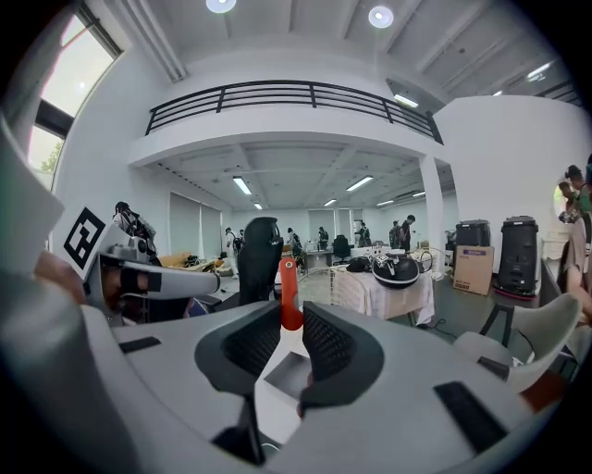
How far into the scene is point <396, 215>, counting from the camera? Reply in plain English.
From the viewpoint of this photo, point <396, 215> is 15.9 ft away.
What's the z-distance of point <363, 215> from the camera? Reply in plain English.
Point <363, 215> sits 16.3 ft from the camera.
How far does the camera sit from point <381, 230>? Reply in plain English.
In camera coordinates, point <381, 230> has a depth of 16.5 ft.
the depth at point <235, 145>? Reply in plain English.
Seen from the camera, point <235, 145> lies at a depth of 6.2 ft.
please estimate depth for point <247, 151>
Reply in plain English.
Along the camera's viewing axis, point <247, 151> is 7.6 ft out.
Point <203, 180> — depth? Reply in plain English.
The estimated depth of point <203, 180> from the camera is 10.9 ft.
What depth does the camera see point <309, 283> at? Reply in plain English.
The camera sees point <309, 283> at a depth of 11.1 ft.
